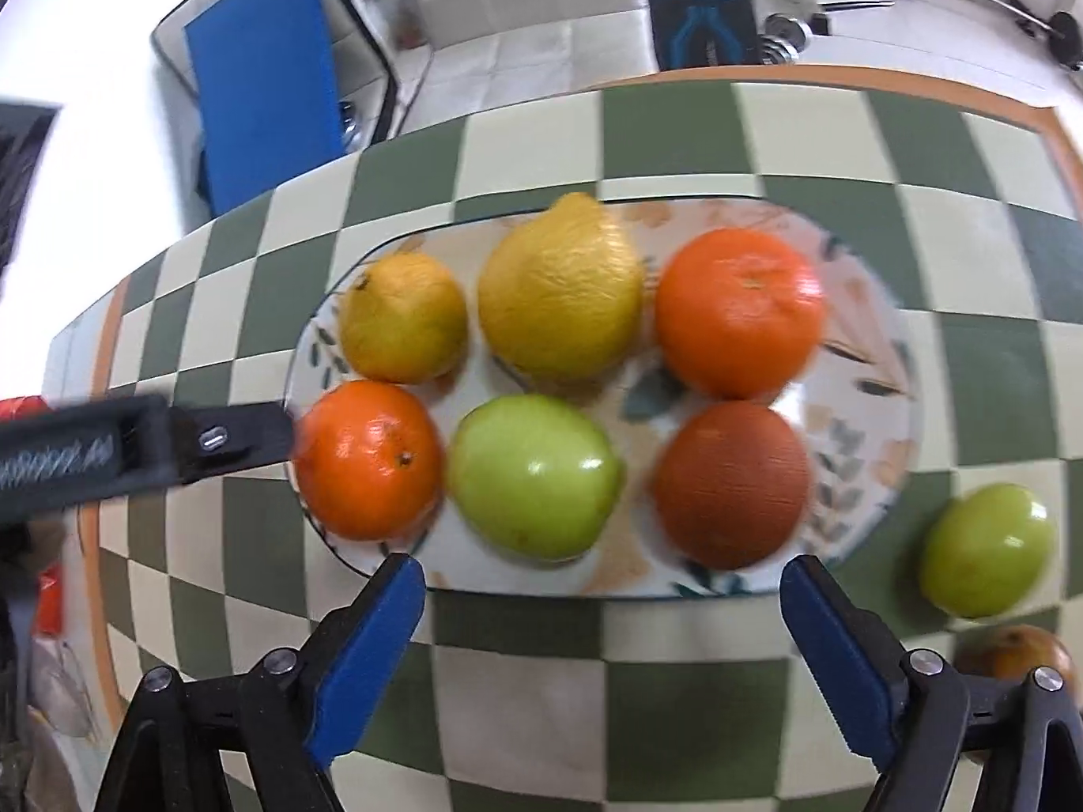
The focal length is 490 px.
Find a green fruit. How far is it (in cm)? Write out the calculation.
Pixel: (535, 475)
Edge pixels: (454, 436), (610, 512)
Size in the image = sqrt((610 - 454)^2 + (512 - 436)^2) = 174 px
Physical size: about 5.7 cm
Depth = focal length * physical size / size in the image = 490 * 5.7 / 174 = 16.1 cm
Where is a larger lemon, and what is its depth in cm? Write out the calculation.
Pixel: (562, 286)
Edge pixels: (491, 347), (634, 248)
Size in the image = sqrt((634 - 491)^2 + (347 - 248)^2) = 174 px
Physical size: about 5.9 cm
Depth = focal length * physical size / size in the image = 490 * 5.9 / 174 = 16.6 cm
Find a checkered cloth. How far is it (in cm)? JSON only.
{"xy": [584, 757], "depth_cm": 18.0}
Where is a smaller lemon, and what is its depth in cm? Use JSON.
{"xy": [404, 315], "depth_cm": 16.2}
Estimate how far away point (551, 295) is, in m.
0.15
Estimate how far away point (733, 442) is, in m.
0.14
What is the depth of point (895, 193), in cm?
19.8
